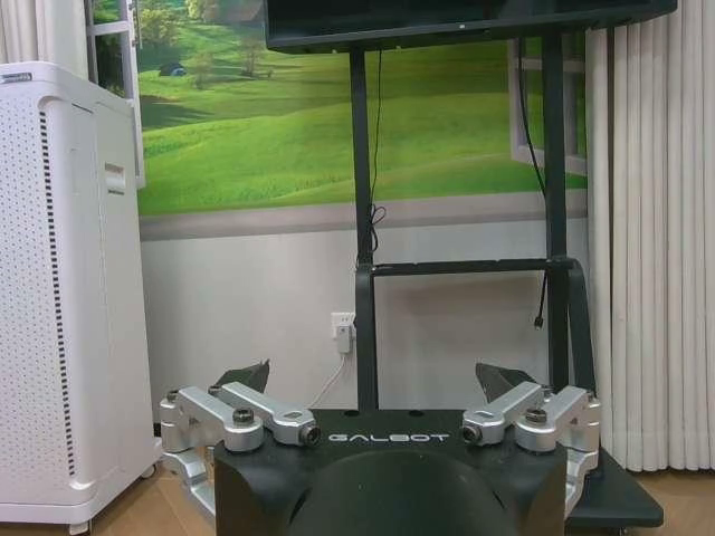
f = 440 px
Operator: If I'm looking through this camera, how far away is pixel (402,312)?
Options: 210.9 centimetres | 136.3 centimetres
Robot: 136.3 centimetres
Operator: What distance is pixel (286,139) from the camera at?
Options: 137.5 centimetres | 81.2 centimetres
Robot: 137.5 centimetres
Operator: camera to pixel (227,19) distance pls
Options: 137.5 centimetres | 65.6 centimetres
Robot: 137.5 centimetres
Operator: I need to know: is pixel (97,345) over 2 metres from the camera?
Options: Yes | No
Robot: No
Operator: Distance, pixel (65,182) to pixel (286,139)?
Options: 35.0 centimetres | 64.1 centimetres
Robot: 64.1 centimetres
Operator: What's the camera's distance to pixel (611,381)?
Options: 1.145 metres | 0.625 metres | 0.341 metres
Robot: 1.145 metres
